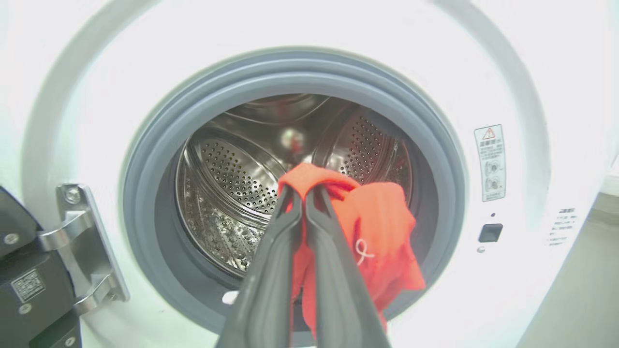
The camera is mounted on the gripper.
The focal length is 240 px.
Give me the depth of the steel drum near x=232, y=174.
Close to 640 millimetres.
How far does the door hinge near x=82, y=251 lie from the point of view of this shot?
I'd estimate 226 millimetres.
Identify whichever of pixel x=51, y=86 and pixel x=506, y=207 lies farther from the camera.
The more distant is pixel x=506, y=207.
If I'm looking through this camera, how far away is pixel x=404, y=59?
183 millimetres from the camera.
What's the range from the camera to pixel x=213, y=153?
Looks like 614 millimetres.
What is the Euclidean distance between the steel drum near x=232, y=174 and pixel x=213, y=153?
I'd say 75 millimetres.
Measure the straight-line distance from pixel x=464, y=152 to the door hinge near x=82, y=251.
Approximately 381 millimetres.
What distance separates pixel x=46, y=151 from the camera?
Somewhere near 187 millimetres.
